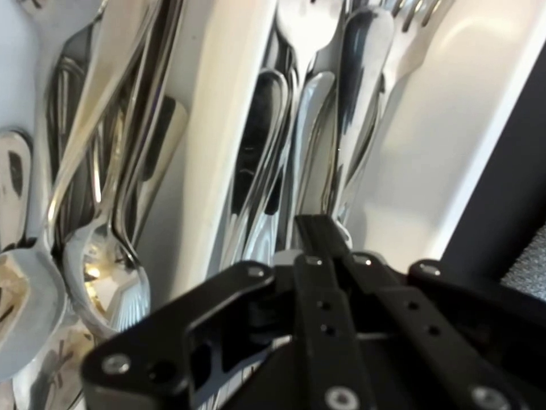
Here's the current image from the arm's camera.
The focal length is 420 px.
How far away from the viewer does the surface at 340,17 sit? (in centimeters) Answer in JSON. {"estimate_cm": 17.3}
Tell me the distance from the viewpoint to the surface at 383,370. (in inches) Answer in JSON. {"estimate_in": 3.4}
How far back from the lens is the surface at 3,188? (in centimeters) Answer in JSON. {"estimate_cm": 15.0}
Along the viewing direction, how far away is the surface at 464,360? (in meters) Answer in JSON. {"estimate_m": 0.080}
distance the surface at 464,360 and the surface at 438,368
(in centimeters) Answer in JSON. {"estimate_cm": 0.6}
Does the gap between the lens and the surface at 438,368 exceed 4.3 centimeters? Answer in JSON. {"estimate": true}
